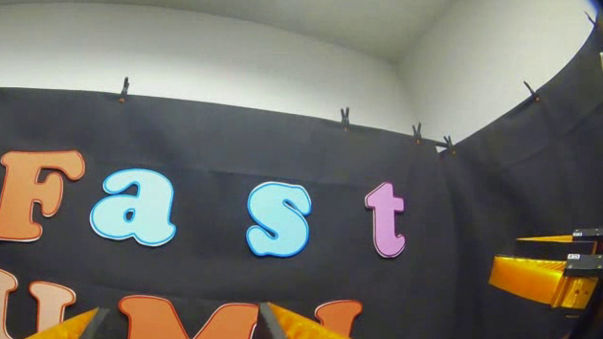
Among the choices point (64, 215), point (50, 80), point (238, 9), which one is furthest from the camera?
point (238, 9)

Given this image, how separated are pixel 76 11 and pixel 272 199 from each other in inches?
75.09

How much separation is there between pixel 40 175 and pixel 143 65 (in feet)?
3.51

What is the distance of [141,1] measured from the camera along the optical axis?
1549 mm

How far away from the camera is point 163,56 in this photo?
1462mm

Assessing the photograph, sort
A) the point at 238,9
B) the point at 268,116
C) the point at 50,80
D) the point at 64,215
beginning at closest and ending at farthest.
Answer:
1. the point at 64,215
2. the point at 268,116
3. the point at 50,80
4. the point at 238,9

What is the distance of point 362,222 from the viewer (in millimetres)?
706

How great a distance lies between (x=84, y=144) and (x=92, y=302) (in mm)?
464

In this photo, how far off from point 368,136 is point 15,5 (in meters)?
2.41

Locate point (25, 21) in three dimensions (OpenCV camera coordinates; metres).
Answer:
(-1.616, -1.154, 1.135)

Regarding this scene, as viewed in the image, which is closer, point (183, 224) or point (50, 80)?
point (183, 224)

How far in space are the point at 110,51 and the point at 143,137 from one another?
3.587ft

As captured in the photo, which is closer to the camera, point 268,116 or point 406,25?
point 268,116

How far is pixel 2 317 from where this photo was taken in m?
0.39

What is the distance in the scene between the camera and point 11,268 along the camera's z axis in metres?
0.44

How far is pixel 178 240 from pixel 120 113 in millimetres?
430

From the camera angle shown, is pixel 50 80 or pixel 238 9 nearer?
pixel 50 80

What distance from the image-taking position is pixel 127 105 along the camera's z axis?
0.72 metres

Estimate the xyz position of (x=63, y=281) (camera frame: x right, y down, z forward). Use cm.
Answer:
(-50.5, 29.8, 48.8)

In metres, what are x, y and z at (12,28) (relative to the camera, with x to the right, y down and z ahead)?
(-1.674, -1.092, 1.080)

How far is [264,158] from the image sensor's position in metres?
0.74

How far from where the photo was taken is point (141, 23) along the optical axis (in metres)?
1.49

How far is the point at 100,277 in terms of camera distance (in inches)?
20.66
